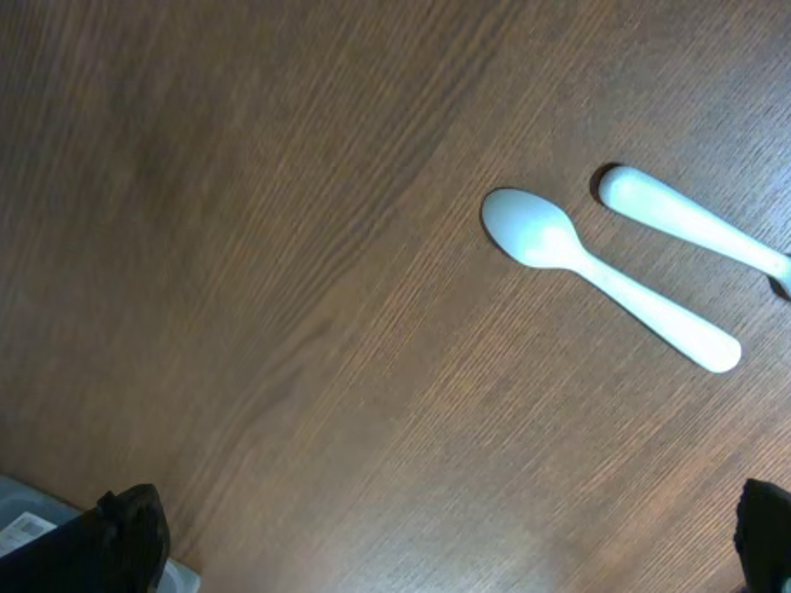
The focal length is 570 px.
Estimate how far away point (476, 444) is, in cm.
34.0
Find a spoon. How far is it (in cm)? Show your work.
Location: (529, 226)
Edge pixels: (484, 203), (740, 350)
Size in the image = √((740 − 484)² + (350 − 203)²) = 295 px
True size ≈ 15.7 cm
Depth = focal length × true size ÷ size in the image = 570 × 15.7 ÷ 295 = 30.3 cm
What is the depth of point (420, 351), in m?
0.32
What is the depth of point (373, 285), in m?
0.31
